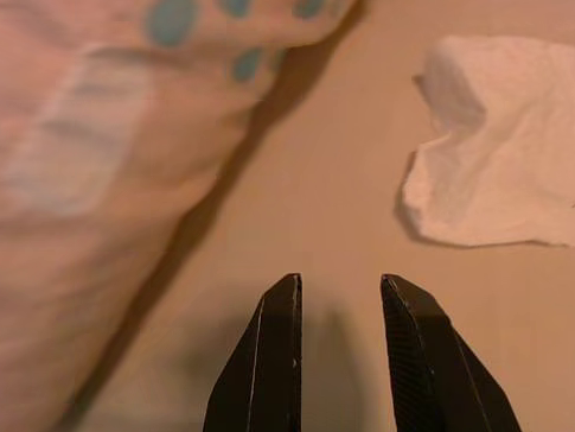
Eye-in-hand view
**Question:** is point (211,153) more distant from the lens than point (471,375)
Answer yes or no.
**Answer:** yes

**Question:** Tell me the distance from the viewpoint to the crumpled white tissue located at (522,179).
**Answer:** 208 millimetres

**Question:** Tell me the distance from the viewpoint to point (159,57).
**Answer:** 140 millimetres

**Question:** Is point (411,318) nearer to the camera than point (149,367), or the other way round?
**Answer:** point (411,318)

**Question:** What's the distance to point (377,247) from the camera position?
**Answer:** 205 millimetres

